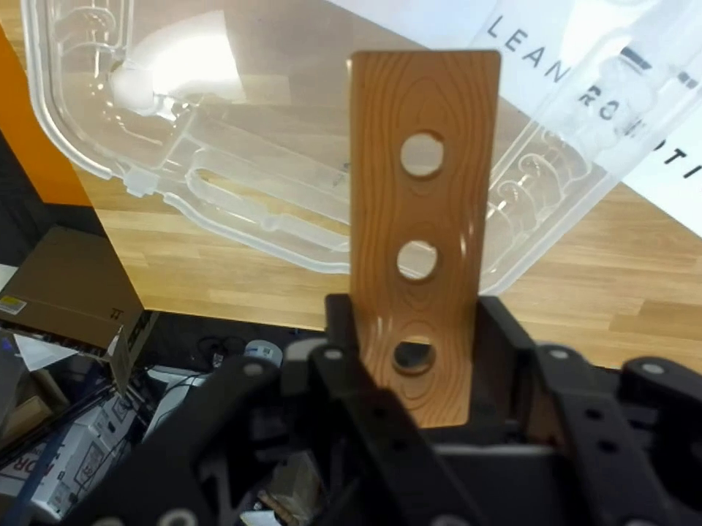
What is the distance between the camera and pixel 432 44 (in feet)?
0.871

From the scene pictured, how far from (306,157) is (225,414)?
0.827 ft

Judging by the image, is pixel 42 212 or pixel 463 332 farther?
pixel 42 212

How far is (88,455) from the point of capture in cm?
238.9

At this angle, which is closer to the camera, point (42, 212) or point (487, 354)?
point (487, 354)

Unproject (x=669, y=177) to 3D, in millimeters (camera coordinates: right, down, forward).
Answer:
(170, -46, 300)

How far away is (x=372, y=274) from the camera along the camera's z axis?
0.524 ft

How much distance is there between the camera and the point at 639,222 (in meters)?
0.458

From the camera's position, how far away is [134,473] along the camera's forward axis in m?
0.086

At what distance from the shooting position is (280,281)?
0.617 metres

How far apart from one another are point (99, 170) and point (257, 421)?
0.261m

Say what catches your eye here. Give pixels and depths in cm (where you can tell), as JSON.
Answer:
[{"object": "clear plastic case cover", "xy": [296, 109]}, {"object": "flat brown wooden bar", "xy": [423, 212], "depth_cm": 15.5}]

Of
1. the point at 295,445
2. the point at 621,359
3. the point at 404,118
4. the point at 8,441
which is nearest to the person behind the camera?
the point at 295,445

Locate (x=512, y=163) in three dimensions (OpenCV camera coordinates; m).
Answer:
(0.090, -0.056, 0.308)

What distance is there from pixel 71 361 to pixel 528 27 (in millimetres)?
2447

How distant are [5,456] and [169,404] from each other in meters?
0.675

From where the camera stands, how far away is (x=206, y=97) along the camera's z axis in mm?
313

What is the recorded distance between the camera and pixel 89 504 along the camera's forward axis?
0.261ft
